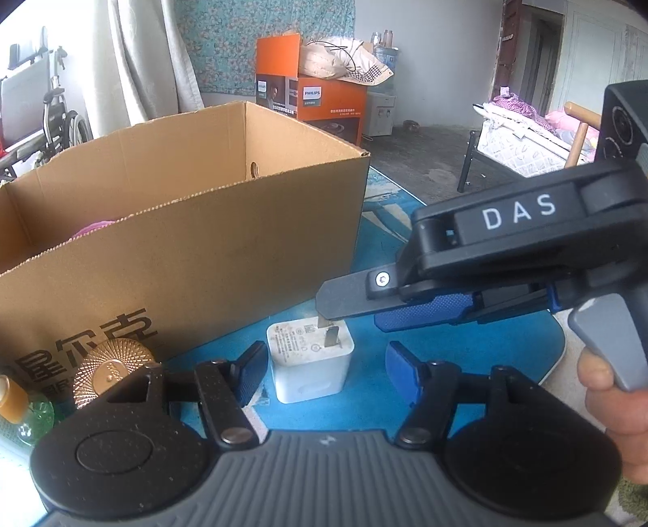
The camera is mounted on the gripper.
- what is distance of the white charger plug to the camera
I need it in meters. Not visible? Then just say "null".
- 0.127 m
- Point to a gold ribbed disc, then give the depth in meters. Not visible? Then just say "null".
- (111, 373), 0.125 m
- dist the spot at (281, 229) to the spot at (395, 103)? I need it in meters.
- 2.653 m
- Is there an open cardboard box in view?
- yes
